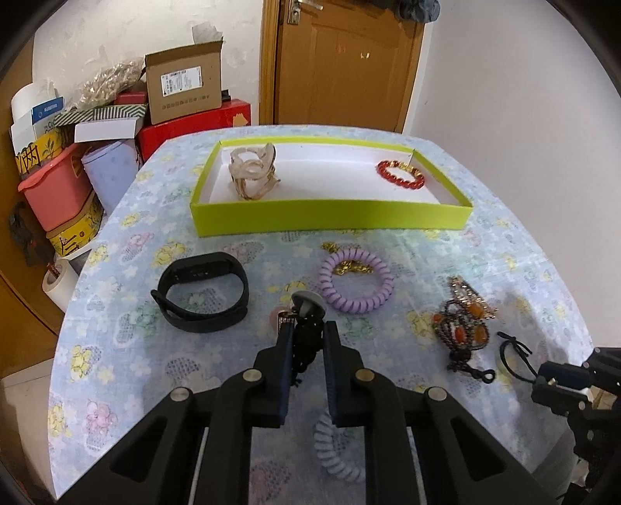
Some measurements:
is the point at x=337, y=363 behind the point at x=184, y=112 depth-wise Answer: no
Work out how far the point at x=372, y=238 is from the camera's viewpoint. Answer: 20 centimetres
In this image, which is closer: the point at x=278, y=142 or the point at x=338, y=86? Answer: the point at x=278, y=142
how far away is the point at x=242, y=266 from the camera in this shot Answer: 16 centimetres
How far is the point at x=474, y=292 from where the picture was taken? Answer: 16 centimetres
